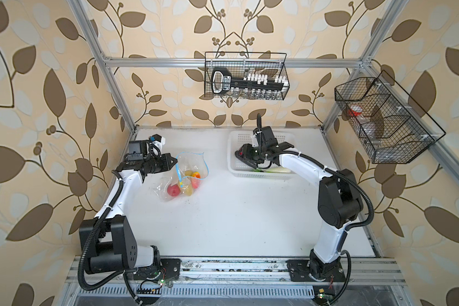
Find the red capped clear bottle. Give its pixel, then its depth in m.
(355, 111), 0.821 m
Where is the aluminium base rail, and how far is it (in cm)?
(195, 277), 73.9 cm
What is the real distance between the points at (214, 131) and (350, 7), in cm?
81.6
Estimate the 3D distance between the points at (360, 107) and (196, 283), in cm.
98.2
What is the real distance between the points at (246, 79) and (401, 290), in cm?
95.9
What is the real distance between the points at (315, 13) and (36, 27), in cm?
96.3
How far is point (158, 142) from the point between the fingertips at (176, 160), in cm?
12.2
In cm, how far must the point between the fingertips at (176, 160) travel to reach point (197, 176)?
13.9
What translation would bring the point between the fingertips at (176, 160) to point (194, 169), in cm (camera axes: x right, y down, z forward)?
6.0, 5.0, 13.3
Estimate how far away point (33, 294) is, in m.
0.61
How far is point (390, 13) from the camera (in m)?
0.77
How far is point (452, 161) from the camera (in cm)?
56.4
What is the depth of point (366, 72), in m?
0.91
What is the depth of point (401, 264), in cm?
75.1
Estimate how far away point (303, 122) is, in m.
1.23
